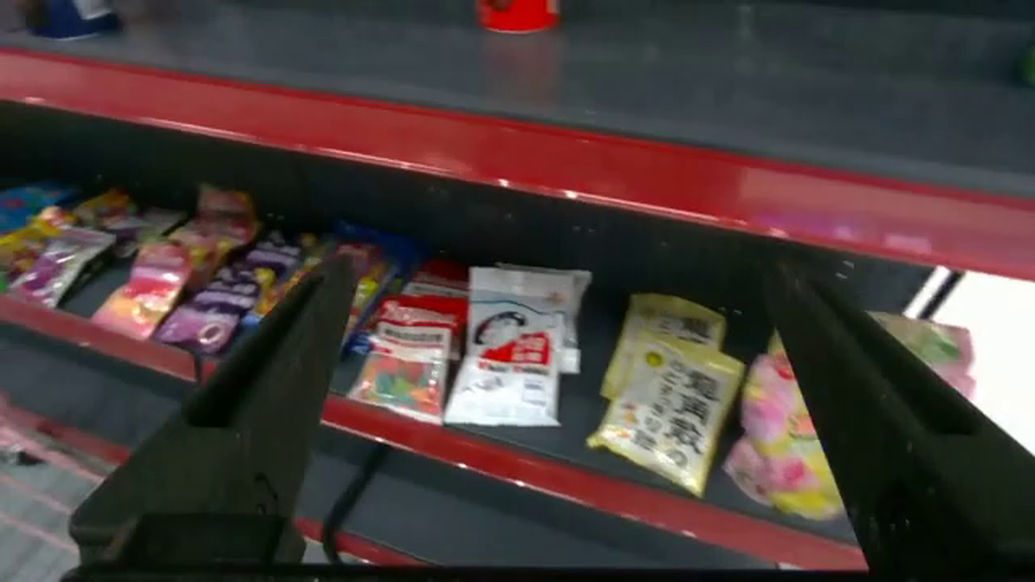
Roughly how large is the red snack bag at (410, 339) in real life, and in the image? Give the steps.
True size ≈ 15.4 cm
Opposite edges: (394, 409), (420, 297)
Size in pixels = √((420 - 394)² + (409 - 297)²) = 115 px
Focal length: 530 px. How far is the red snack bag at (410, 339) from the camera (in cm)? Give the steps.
Depth = focal length · true size / size in pixels = 530 · 15.4 / 115 = 71.0 cm
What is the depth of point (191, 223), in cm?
92.3
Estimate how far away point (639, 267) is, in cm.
74.2
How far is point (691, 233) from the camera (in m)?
0.680
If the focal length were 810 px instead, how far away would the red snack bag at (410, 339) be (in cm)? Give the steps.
Depth = focal length · true size / size in pixels = 810 · 15.4 / 115 = 108.5 cm
